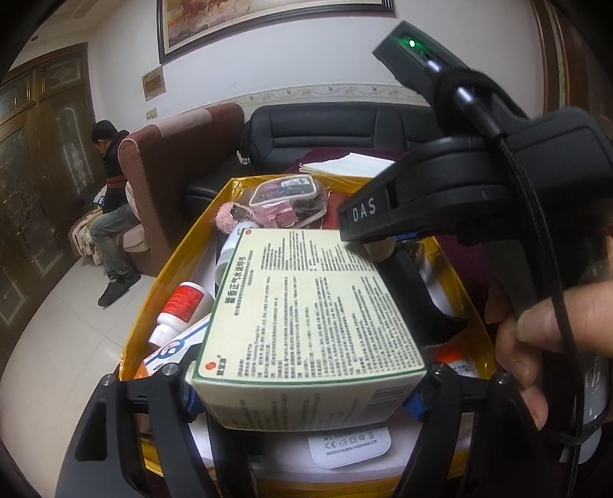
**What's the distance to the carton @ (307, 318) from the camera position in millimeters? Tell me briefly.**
About 83 mm from the camera.

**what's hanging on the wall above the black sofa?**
a framed picture

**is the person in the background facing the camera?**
no

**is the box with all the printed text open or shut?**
shut

